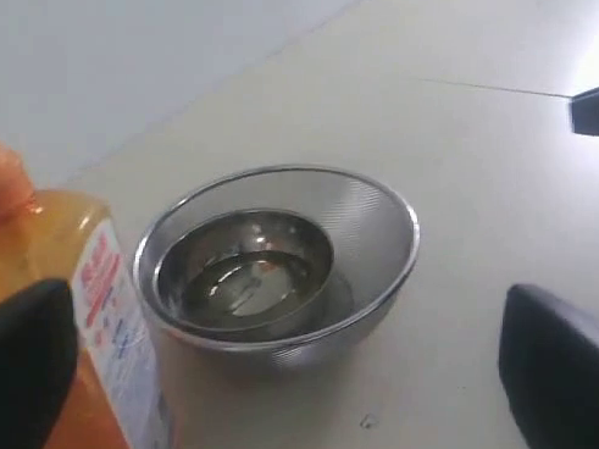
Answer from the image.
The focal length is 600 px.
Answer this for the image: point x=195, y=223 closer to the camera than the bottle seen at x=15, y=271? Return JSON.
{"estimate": false}
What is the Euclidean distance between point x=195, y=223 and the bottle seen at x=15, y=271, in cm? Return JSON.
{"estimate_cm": 24.4}
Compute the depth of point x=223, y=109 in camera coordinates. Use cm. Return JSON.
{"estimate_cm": 82.3}
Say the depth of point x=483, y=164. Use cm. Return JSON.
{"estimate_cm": 62.9}
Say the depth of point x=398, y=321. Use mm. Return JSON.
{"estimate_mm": 474}
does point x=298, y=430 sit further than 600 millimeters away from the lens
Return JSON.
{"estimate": false}
